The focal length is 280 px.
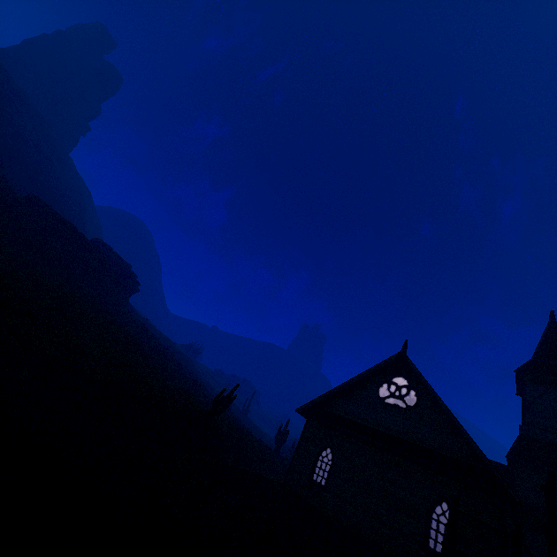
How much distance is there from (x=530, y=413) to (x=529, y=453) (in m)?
2.60

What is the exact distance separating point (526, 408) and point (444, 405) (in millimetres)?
8663

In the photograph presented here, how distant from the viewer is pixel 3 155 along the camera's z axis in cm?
3867

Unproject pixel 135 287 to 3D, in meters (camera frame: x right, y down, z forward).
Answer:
(-21.38, 1.42, 42.55)

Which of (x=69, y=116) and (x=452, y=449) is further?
(x=69, y=116)

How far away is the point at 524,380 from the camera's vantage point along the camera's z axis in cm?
1889

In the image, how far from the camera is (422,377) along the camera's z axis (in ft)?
50.9

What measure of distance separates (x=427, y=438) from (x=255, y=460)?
14.2 meters

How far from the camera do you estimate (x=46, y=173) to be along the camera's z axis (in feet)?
157

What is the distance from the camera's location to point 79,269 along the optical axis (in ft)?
98.9

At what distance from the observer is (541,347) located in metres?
20.2

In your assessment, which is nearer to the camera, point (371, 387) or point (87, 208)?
point (371, 387)

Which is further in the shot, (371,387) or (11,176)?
(11,176)

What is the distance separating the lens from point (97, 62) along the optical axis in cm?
6469

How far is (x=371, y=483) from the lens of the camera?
14.4m

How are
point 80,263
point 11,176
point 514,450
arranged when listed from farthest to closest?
point 11,176 → point 80,263 → point 514,450

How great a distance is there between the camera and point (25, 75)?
54037 mm

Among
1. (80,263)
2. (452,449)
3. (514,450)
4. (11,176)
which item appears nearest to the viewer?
(452,449)

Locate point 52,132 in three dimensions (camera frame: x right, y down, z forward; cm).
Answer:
(-4155, -2689, 5236)

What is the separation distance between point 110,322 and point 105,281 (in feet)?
44.3

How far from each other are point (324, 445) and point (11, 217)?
31622 millimetres

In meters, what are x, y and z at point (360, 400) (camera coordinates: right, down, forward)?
(5.04, 7.49, 17.37)

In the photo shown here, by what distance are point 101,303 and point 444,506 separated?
121 feet
